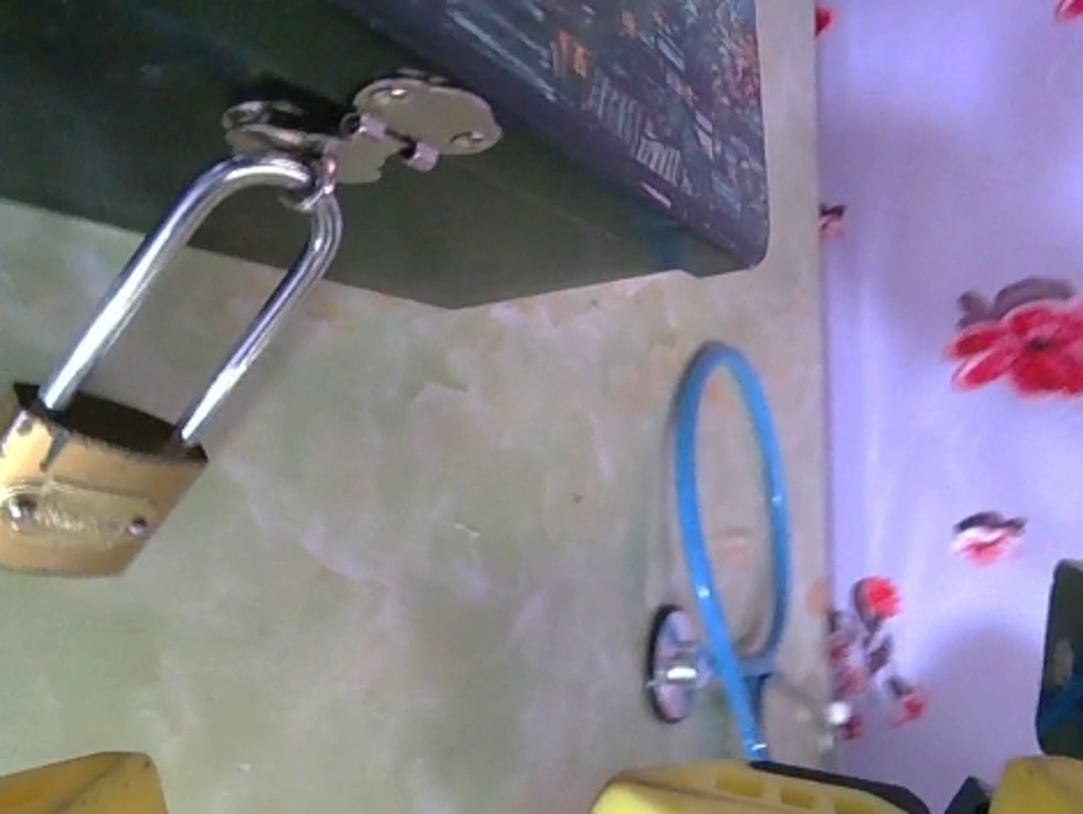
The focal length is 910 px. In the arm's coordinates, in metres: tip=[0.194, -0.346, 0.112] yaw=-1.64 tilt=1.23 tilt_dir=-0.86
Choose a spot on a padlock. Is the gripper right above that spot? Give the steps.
Padlock: pixel (58, 487)
Going straight down, the gripper lands at: (17, 708)
Offset right in the picture ≈ -0.011 m, after correcting for the viewing angle (in raw pixels, the point is right of the landing spot)
Offset up in the picture ≈ 0.031 m
Picture right, in the arm's axes = (cos(yaw), sin(yaw)) = (cos(-1.64), sin(-1.64)) = (-0.069, -0.998)
Picture up, in the arm's axes = (-sin(yaw), cos(yaw)) = (0.998, -0.069)
Move = offset right × picture right + offset up × picture up = -0.011 × (-0.069, -0.998) + 0.031 × (0.998, -0.069) = (0.032, 0.009) m
New position = tip + move = (0.194, -0.346) + (0.032, 0.009) = (0.226, -0.337) m
Distance to move = √(0.032² + 0.009²) = 0.033 m
Lined up (within 0.02 m)? 0.033 ≥ 0.02, so no
